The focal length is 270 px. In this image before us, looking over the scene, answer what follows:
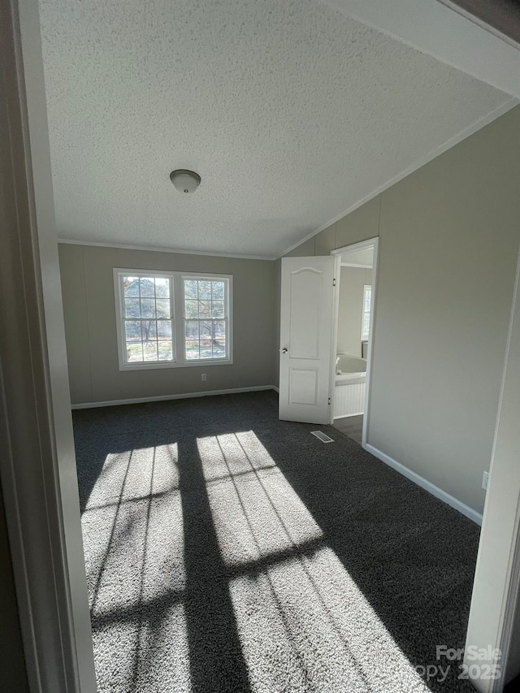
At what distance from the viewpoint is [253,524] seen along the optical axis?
188 cm

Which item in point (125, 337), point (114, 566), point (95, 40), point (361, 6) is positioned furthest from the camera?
point (125, 337)

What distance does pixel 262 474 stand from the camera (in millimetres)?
2449

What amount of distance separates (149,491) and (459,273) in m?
2.93

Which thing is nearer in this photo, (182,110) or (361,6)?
(361,6)

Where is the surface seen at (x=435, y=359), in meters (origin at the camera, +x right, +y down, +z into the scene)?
(1.42, 0.10, 2.20)

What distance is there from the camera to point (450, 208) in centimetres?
204

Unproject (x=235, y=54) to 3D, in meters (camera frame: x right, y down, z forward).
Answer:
(-0.12, -1.44, 1.35)

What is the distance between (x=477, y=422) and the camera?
1.93 metres

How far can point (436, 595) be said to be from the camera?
4.68 ft

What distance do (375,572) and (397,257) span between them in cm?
238

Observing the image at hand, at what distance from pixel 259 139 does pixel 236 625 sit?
2.84 metres

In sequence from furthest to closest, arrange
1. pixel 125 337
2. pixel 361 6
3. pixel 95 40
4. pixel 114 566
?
1. pixel 125 337
2. pixel 114 566
3. pixel 95 40
4. pixel 361 6

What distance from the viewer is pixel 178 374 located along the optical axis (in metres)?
4.57

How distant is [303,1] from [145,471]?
10.5 feet

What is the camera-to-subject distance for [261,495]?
2182 millimetres

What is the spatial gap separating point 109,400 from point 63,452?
4.17 m

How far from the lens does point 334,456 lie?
9.14ft

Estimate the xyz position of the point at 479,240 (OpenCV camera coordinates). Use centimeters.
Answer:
(151, -73, 187)

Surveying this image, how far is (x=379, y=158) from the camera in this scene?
7.17ft

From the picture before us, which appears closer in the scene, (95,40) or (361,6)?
(361,6)

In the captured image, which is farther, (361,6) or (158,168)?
(158,168)

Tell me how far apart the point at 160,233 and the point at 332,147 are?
2.46 m
